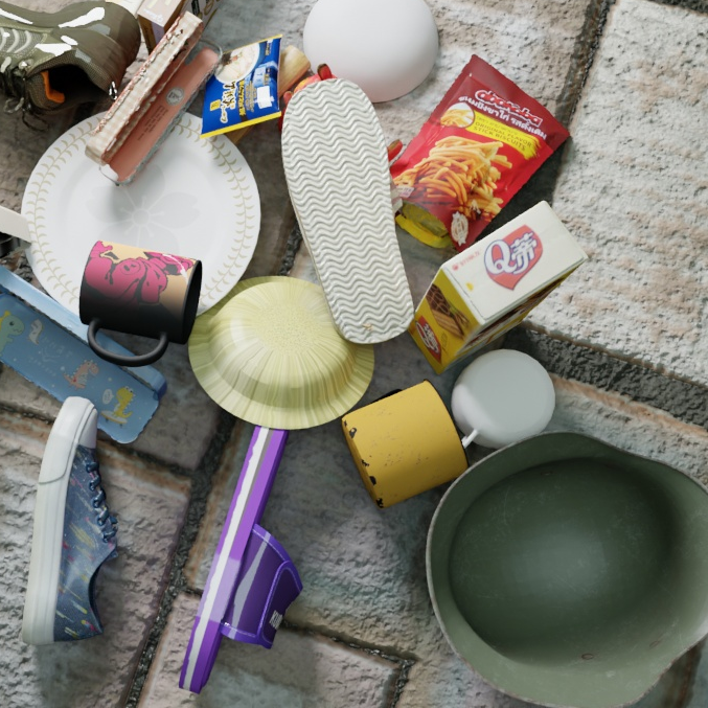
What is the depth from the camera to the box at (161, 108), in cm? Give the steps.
Opposite edges: (204, 23), (97, 163)
Actual size across the view ≈ 17.8 cm
Apparent size = √((204 − 97)² + (163 − 23)²) = 176 px
Focal length ≈ 960 px
Distance from the camera = focal length × actual size / apparent size = 960 × 17.8 / 176 = 97.1 cm
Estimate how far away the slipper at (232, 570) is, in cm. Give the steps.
Opposite edges: (272, 430), (188, 691)
Actual size across the view ≈ 25.7 cm
Apparent size = √((272 − 188)² + (691 − 430)²) = 274 px
Distance from the camera = focal length × actual size / apparent size = 960 × 25.7 / 274 = 90.0 cm
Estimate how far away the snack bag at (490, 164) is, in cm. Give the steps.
Opposite edges: (524, 91), (410, 235)
Actual size across the view ≈ 19.4 cm
Apparent size = √((524 − 410)² + (235 − 91)²) = 184 px
Distance from the camera = focal length × actual size / apparent size = 960 × 19.4 / 184 = 101.2 cm
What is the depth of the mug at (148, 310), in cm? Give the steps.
Opposite edges: (138, 248), (138, 366)
Actual size across the view ≈ 11.1 cm
Apparent size = 366 − 248 = 118 px
Distance from the camera = focal length × actual size / apparent size = 960 × 11.1 / 118 = 90.3 cm
